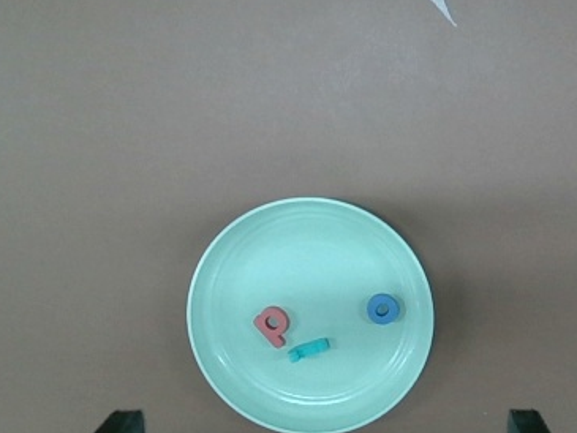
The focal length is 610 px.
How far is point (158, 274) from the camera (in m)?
0.516
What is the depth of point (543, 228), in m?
0.502
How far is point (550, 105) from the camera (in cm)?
49.1
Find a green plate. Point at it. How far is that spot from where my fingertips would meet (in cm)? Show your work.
Where the fingertips would meet: at (328, 423), depth ≈ 16.4 cm
Green plate: at (315, 256), depth ≈ 50.5 cm
Forward = object depth - fingertip depth = 50.5 - 16.4 = 34.1 cm
Right of the fingertips ≈ -3.2 cm
Down from the fingertips ≈ -0.9 cm
Distance = √(forward² + right² + down²) = √(34.1² + (-3.2)² + (-0.9)²) = 34.3 cm
